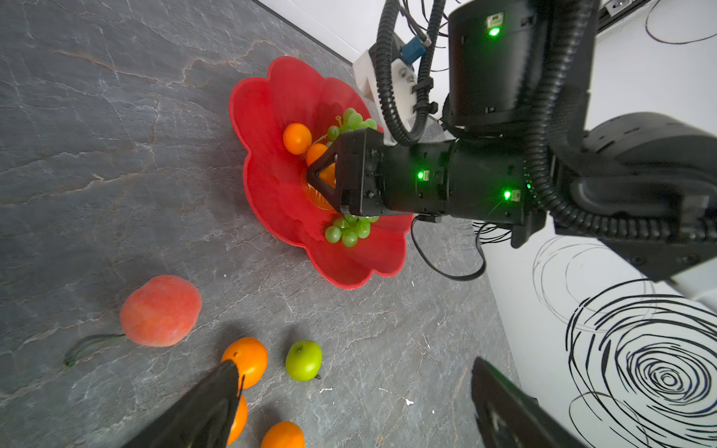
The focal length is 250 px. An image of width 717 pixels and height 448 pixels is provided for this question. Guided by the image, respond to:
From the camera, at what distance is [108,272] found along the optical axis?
0.548 ft

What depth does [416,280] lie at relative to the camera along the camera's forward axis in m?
0.413

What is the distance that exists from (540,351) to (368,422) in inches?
21.89

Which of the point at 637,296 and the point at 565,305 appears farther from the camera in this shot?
the point at 565,305

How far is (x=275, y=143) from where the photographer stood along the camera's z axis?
284mm

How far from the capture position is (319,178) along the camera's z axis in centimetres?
26.5

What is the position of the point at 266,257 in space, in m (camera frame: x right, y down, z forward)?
(-0.088, 0.028, 0.246)

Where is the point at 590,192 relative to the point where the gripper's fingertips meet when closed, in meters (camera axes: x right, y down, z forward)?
(0.113, -0.067, 0.026)

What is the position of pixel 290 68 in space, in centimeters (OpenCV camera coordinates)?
(-7.2, -16.4, 27.6)

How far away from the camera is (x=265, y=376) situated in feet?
0.703

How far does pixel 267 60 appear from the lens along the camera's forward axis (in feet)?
1.060

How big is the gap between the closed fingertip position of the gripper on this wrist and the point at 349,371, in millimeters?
204

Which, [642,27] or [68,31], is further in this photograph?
[642,27]

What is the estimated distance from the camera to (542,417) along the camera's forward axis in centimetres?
6.4

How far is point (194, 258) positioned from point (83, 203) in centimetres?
7.3

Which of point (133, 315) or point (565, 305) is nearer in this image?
point (133, 315)

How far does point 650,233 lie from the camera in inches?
4.42

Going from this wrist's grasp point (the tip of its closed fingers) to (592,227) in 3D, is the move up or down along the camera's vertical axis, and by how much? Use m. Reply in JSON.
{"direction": "up", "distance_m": 0.051}

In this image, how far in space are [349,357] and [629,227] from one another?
25.1 centimetres

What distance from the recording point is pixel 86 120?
0.597 feet

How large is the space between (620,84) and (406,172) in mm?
648

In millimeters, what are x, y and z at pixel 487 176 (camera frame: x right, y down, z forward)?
(84, -31, 162)

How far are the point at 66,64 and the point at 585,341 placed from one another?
87.9 cm

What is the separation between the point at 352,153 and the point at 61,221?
0.196 m

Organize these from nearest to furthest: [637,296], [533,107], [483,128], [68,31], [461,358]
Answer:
1. [533,107]
2. [483,128]
3. [68,31]
4. [461,358]
5. [637,296]

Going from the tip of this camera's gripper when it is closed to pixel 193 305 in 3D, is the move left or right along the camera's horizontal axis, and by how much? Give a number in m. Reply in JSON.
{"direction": "left", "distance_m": 0.106}

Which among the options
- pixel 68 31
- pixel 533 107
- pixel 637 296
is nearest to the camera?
pixel 533 107
